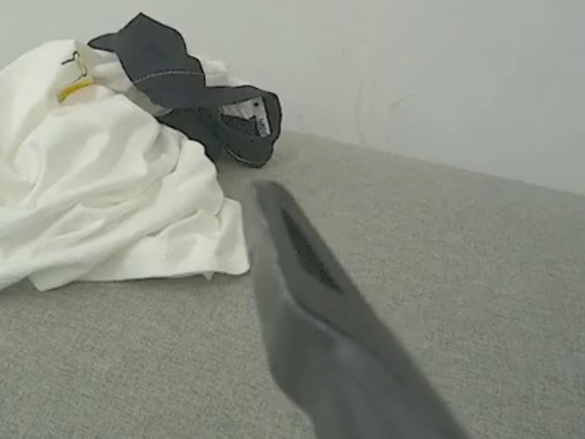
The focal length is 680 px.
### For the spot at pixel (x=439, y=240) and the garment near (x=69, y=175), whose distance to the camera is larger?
the spot at pixel (x=439, y=240)

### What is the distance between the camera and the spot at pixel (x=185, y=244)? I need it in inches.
approximately 14.1 inches

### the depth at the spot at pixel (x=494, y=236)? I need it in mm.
approximately 448 millimetres

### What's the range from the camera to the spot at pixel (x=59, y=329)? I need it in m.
approximately 0.327 metres

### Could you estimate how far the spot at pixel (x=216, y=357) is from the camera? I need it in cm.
approximately 32.5 centimetres

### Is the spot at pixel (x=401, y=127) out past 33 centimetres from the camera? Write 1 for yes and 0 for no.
1

